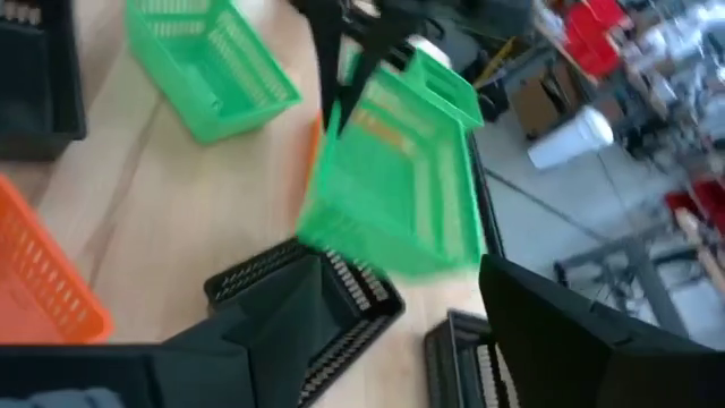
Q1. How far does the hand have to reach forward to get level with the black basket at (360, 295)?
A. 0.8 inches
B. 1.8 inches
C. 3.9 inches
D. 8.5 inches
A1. D.

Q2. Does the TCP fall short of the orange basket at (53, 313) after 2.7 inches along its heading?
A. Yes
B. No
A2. A.

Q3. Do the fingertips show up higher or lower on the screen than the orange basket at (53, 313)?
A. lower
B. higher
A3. B.

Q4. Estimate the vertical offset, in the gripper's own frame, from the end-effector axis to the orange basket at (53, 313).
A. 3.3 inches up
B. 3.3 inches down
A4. B.

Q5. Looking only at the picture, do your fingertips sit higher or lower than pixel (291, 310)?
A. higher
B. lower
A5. A.

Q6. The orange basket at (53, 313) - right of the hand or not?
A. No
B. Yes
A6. A.

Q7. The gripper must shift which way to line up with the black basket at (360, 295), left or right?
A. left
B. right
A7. A.

